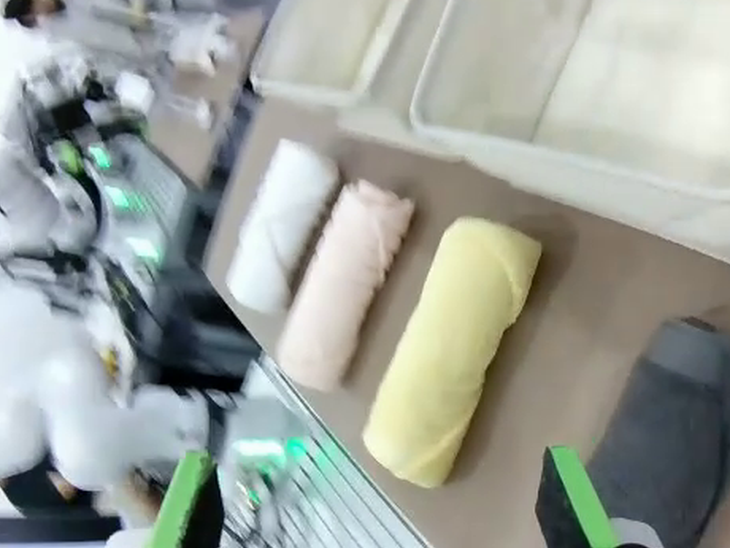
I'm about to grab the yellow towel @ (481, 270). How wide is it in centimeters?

approx. 6.8 cm

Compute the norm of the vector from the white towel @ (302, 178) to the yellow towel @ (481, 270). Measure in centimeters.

approx. 32.6 cm

